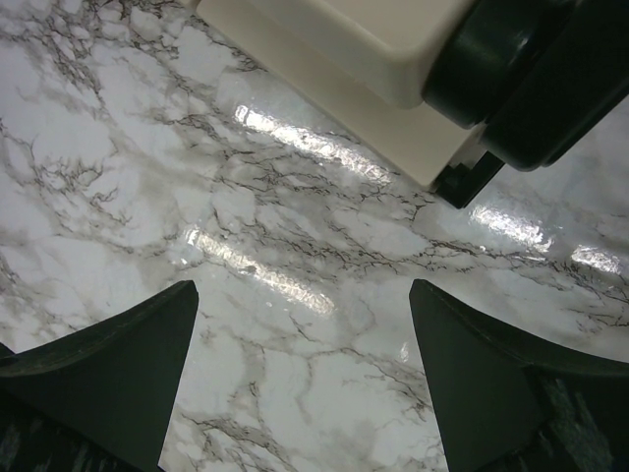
Is the point at (x=22, y=255) further away from the camera than the point at (x=587, y=313)? Return a boolean.
true
How far away from the viewer does the point at (x=202, y=131) sit? Use a full sentence.
The distance between the camera and the point at (x=202, y=131) comes out to 334mm.
How far off is the point at (x=506, y=294) from the point at (x=202, y=131)? Use a full sentence.
The estimated distance from the point at (x=506, y=294) to the point at (x=202, y=131) is 275mm.
